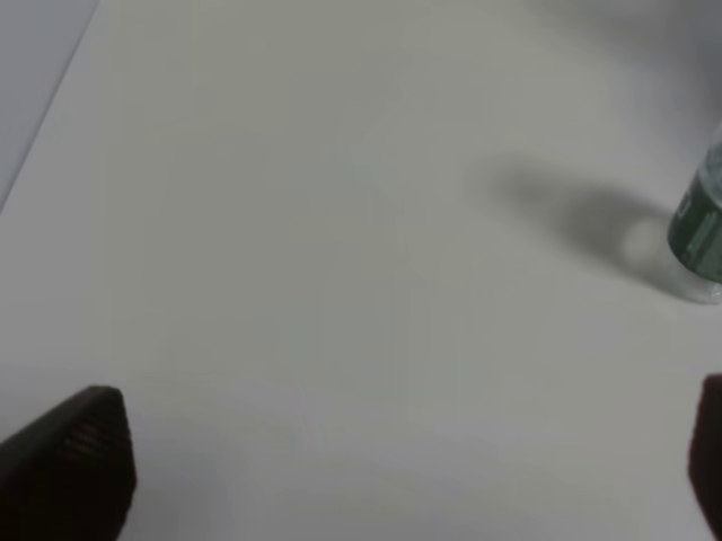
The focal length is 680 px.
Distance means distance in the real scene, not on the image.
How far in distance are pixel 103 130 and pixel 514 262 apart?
332 millimetres

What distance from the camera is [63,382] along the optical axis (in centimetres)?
42.4

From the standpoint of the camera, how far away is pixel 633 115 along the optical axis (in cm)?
51.2

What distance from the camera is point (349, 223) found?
1.559 ft

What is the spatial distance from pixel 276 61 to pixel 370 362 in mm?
286

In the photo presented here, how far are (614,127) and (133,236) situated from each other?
35.4 cm

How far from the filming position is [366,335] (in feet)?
1.40

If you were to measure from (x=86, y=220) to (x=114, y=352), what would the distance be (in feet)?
0.37

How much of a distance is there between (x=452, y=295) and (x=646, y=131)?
0.20m

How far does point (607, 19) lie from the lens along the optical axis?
1.883 feet

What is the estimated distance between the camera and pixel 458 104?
531 millimetres

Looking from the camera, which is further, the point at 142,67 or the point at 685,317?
the point at 142,67

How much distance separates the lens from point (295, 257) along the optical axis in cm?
46.3

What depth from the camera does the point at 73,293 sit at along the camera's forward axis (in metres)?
0.46

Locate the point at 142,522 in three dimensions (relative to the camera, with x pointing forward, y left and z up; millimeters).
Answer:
(374, 117, -138)

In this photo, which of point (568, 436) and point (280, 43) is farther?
point (280, 43)

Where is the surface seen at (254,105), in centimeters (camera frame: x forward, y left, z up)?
(54.5, 8.4, 12.8)

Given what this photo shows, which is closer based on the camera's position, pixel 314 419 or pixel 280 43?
pixel 314 419

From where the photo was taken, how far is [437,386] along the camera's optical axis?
15.98 inches

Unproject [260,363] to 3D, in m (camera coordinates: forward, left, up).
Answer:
(0.422, 0.061, -0.060)

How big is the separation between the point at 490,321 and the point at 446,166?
13.0 centimetres
